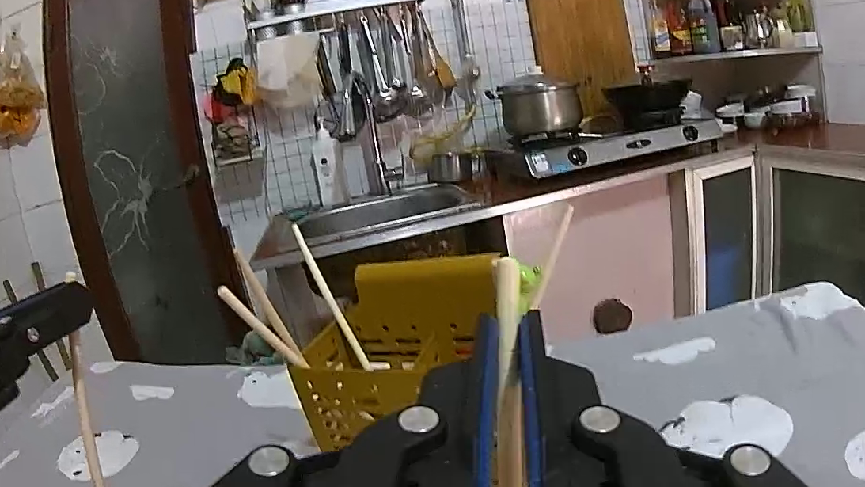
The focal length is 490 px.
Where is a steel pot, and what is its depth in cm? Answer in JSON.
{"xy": [540, 104], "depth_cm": 136.6}
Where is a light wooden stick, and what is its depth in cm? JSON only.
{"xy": [347, 329], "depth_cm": 32.7}
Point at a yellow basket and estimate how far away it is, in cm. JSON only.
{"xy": [413, 319], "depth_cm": 32.8}
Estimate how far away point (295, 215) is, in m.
1.386
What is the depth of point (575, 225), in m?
1.308
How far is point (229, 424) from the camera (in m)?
0.393
